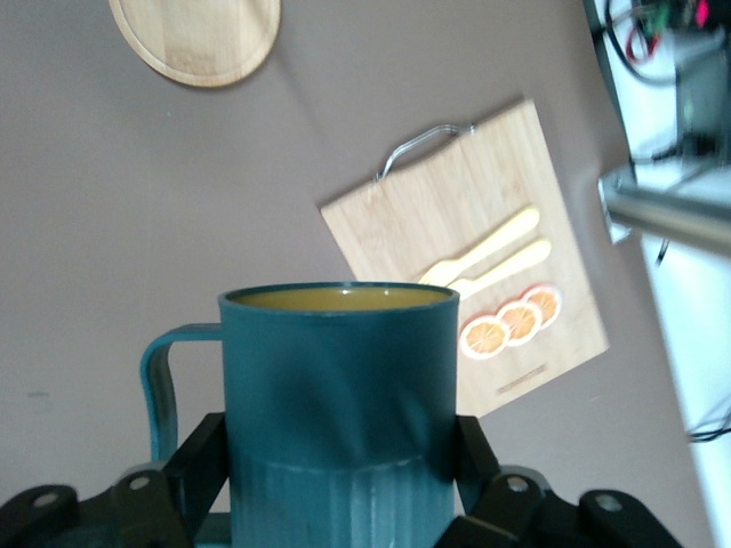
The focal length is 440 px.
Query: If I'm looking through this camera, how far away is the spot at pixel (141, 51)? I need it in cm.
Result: 37.3 centimeters
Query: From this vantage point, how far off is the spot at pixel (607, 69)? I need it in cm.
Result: 46.4 centimeters
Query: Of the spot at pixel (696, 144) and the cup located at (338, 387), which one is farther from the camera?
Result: the spot at pixel (696, 144)
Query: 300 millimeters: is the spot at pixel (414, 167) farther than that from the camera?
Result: yes
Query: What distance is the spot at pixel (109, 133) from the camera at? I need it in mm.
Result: 397 millimeters
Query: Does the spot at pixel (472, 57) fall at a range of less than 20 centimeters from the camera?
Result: no
